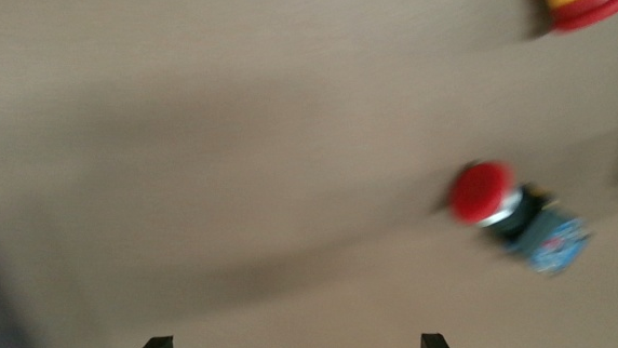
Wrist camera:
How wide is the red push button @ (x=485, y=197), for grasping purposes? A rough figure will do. around 4 centimetres
